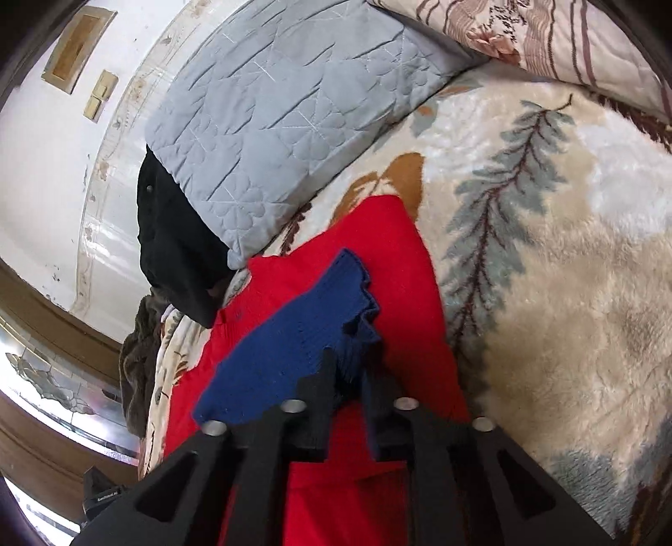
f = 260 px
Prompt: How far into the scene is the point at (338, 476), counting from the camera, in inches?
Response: 3.8 in

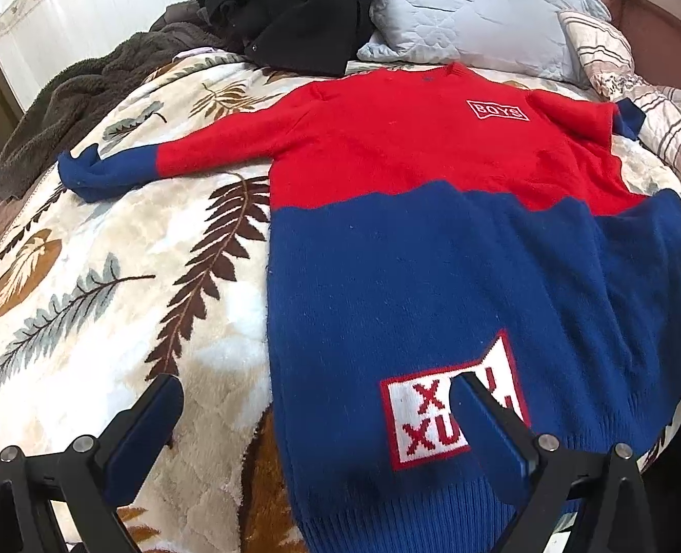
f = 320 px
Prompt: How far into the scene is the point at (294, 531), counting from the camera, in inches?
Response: 4.6 in

